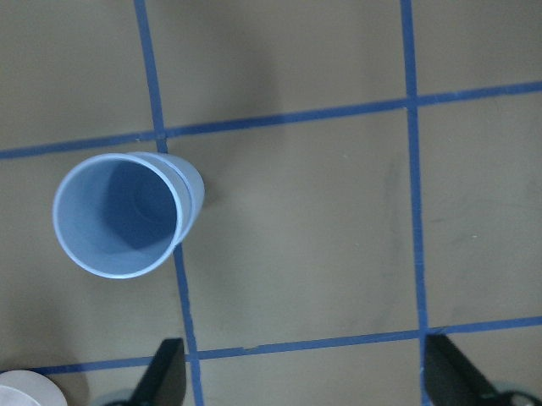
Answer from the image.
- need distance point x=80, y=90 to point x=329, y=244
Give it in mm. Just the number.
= 292
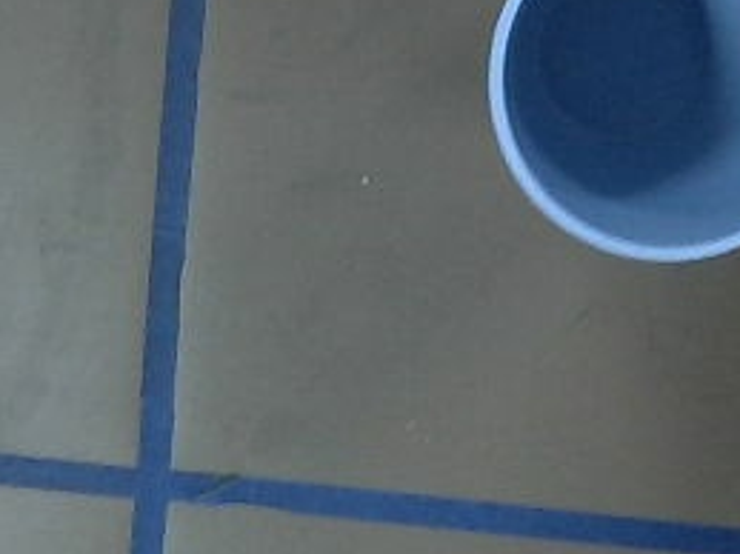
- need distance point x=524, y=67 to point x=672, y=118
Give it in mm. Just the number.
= 46
